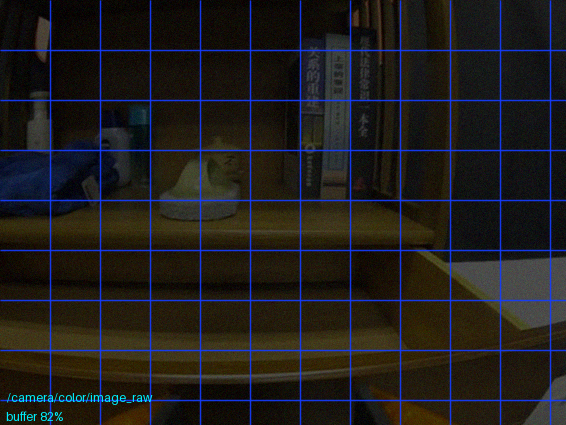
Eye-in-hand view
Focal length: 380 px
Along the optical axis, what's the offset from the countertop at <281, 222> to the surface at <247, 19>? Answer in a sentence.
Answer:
The additional distance from the camera to the surface at <247, 19>, beyond the countertop at <281, 222>, is 257 millimetres.
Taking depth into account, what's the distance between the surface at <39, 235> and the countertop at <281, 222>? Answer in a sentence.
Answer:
Going straight from the surface at <39, 235> to the countertop at <281, 222> covers 236 millimetres.
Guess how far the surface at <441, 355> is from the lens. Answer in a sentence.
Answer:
Measured from the camera, the surface at <441, 355> is 146 millimetres away.
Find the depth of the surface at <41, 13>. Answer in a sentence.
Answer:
Looking through the camera, the surface at <41, 13> is about 494 millimetres away.
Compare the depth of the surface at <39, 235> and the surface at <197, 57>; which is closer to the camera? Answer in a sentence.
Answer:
The surface at <39, 235> and the surface at <197, 57> differ in depth, and the closer of them is the surface at <39, 235>.
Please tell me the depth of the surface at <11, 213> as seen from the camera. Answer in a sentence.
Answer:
The surface at <11, 213> has a depth from the camera of 353 millimetres.
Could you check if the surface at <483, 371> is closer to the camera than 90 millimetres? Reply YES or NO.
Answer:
NO.
